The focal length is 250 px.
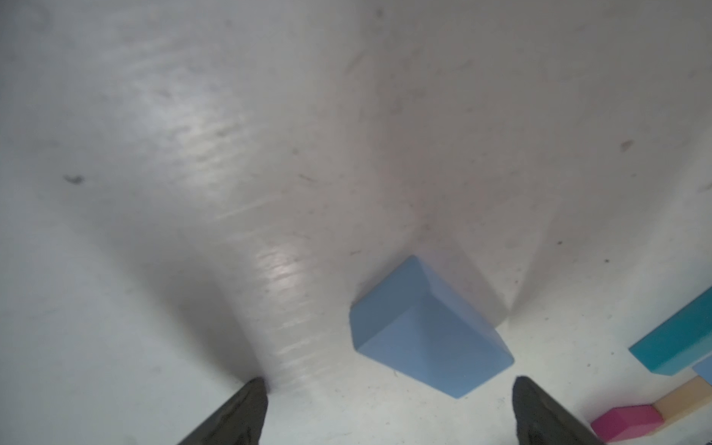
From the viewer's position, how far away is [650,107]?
0.209ft

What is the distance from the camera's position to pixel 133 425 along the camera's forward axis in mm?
94

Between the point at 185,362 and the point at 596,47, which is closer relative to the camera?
the point at 596,47

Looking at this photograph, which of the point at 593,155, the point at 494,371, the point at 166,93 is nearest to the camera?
the point at 166,93

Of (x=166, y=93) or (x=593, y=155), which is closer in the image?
(x=166, y=93)

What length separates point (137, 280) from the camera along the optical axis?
0.065 metres

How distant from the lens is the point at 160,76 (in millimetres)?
47

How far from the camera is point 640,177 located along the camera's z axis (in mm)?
76

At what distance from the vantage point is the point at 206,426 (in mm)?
67

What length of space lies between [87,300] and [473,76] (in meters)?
0.102

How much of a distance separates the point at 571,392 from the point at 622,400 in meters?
0.094

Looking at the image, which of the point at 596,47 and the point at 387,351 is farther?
the point at 387,351

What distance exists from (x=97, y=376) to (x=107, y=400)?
13 millimetres

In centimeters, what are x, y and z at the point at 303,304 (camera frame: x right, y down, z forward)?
(-1.6, 2.5, 8.1)

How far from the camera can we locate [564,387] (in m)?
0.166

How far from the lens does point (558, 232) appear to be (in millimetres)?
83

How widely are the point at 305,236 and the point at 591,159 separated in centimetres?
8.2

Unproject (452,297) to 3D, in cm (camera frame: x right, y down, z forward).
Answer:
(3.2, 2.3, 8.0)

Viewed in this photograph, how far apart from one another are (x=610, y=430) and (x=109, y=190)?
359 mm

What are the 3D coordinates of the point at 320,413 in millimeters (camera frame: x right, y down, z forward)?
(-17, 85, 119)

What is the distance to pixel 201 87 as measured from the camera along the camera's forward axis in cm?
4.8

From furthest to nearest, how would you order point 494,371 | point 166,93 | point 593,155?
1. point 494,371
2. point 593,155
3. point 166,93

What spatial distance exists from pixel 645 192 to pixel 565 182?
35mm
